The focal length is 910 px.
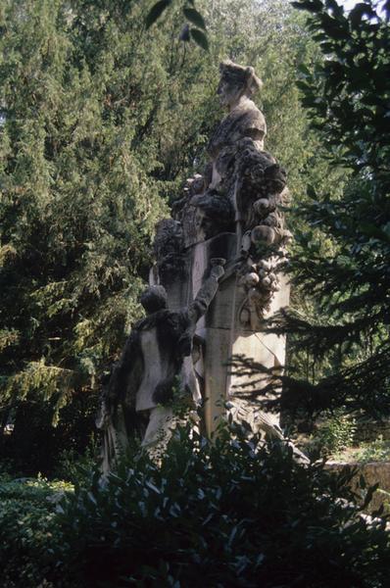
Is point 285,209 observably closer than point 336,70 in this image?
No

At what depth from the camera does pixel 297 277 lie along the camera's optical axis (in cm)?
580

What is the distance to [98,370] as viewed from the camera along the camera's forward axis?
19609mm

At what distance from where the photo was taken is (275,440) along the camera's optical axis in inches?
236

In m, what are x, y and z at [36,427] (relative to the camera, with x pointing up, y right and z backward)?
(-3.08, -3.65, -21.05)

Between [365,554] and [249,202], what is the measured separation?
18.8ft

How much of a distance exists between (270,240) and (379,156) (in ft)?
11.5

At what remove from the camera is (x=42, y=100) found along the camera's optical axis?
2178cm

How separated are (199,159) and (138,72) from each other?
2.85 m

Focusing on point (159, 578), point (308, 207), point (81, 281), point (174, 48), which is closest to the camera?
point (159, 578)

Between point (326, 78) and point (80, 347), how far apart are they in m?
15.3

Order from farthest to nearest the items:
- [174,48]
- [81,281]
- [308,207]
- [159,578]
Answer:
[174,48] → [81,281] → [308,207] → [159,578]

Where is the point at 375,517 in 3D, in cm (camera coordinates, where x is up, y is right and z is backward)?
(-136, 110, -556)

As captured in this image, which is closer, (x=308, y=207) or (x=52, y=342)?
(x=308, y=207)

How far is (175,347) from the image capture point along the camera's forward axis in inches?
348

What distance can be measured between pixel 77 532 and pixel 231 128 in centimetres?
667

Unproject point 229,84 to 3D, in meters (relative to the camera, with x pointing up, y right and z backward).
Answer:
(2.60, 0.43, -11.38)

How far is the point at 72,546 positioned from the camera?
5.54 m

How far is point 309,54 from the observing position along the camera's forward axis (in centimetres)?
2500

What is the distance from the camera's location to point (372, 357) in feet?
18.3

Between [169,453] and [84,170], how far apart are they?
53.0 feet

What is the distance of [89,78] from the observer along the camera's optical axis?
2217 centimetres

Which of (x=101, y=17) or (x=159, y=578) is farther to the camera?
(x=101, y=17)
